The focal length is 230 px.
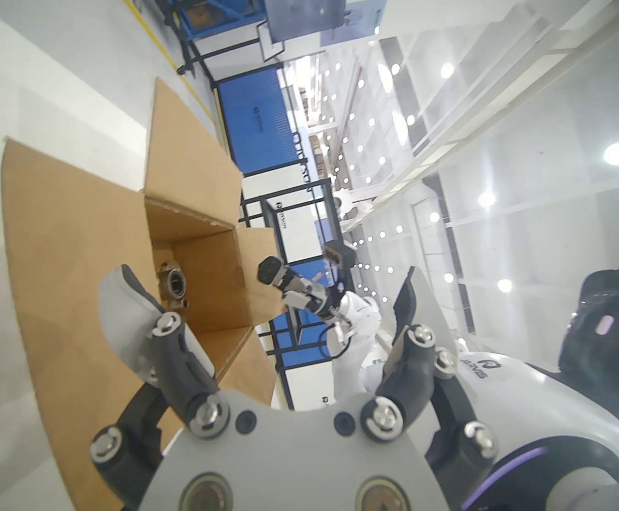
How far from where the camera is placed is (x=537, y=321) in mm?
3582

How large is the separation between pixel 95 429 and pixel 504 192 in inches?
207.91

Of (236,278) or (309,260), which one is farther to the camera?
(309,260)

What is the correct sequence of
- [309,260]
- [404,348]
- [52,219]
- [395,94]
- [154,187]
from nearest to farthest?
[404,348], [52,219], [154,187], [309,260], [395,94]

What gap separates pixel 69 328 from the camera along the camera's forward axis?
124 mm

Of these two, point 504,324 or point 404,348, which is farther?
point 504,324

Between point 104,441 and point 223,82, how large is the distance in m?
4.483

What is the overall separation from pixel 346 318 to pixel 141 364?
0.421 meters

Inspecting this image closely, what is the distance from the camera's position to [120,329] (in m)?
0.075

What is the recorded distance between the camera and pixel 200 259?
0.519 metres

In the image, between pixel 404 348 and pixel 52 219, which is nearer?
pixel 404 348

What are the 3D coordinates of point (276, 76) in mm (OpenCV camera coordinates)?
(-292, -2767, 3384)

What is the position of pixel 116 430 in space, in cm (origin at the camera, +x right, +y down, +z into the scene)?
(-5.4, 5.1, 6.4)

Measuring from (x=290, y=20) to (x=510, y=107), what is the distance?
12.323ft

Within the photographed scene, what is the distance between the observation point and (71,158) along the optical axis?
1.022ft

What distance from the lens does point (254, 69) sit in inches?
131.62

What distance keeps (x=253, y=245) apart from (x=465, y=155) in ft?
17.361

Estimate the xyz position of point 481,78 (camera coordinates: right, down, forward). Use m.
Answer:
(2.910, -2.845, 3.335)

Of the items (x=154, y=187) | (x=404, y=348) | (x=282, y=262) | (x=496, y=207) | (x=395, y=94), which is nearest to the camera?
(x=404, y=348)

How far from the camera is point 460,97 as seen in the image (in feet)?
12.128

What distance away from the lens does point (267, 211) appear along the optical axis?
1.190 meters

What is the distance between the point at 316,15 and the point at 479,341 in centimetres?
581.3

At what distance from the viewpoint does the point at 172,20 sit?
6.743 ft
